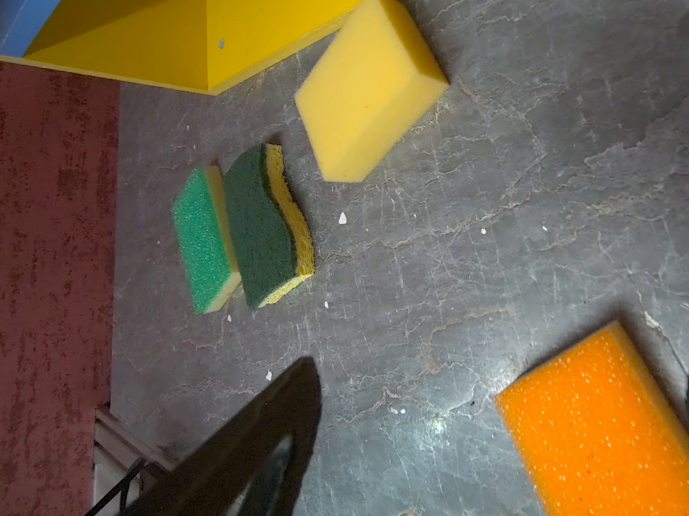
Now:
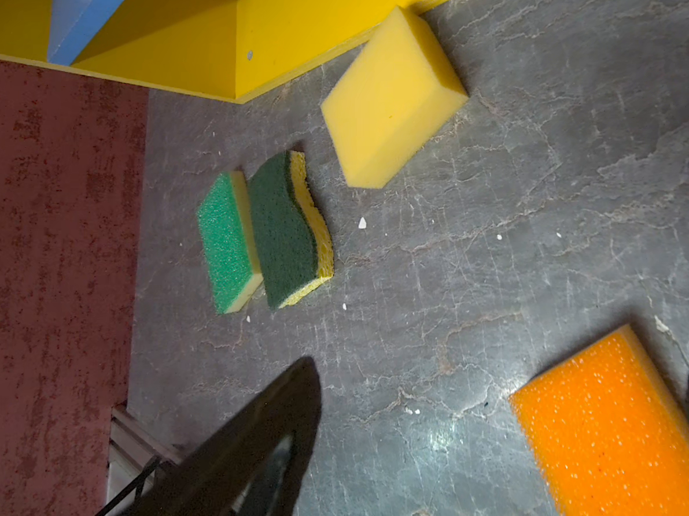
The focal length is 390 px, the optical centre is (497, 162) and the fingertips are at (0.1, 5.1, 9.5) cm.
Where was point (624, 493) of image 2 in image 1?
[614, 496]
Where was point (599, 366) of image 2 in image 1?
[587, 365]
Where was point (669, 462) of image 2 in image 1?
[659, 464]
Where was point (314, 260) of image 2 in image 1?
[293, 257]
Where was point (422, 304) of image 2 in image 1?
[405, 301]
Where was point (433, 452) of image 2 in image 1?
[420, 452]
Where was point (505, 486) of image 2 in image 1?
[493, 486]
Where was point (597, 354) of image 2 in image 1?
[585, 353]
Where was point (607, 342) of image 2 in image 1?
[595, 340]
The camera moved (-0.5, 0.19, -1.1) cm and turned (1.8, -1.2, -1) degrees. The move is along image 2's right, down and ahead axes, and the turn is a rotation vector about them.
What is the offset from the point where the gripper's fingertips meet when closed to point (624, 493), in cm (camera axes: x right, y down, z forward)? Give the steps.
Same point in image 1: (614, 496)
Lens distortion: small
With the camera's turn undone = (614, 496) rotated by (-1.8, 1.2, 1) degrees = (620, 522)
Disparity in y = 522 - 493 = 29 px
Pixels from centre = 522 - 162 = 360 px
Depth = (focal length * move down - pixels from centre * move ahead) / disparity = (390 * 0.19 - 360 * (-1.1)) / 29 = (74.1 - (-396)) / 29 = 470.1 / 29 = 16.2 cm
Right of the camera: about 5.3 cm
Down from the camera: about 12.9 cm
Offset = (right, down, depth) - fingertips = (5.3, 12.9, 16.2) - (0.1, 5.1, 9.5) = (5.2, 7.8, 6.7) cm
Between the fingers? no
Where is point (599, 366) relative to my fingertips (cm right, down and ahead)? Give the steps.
Same point in image 1: (587, 365)
Lens distortion: small
With the camera's turn undone = (587, 365) rotated by (-1.8, 1.2, 1) degrees = (594, 384)
Disparity in y = 384 - 366 = 18 px
Pixels from centre = 384 - 162 = 222 px
Depth = (focal length * move down - pixels from centre * move ahead) / disparity = (390 * 0.19 - 222 * (-1.1)) / 18 = (74.1 - (-244.2)) / 18 = 318.3 / 18 = 17.7 cm
Right of the camera: about 4.6 cm
Down from the camera: about 8.6 cm
Offset = (right, down, depth) - fingertips = (4.6, 8.6, 17.7) - (0.1, 5.1, 9.5) = (4.5, 3.5, 8.2) cm
Between the fingers? no
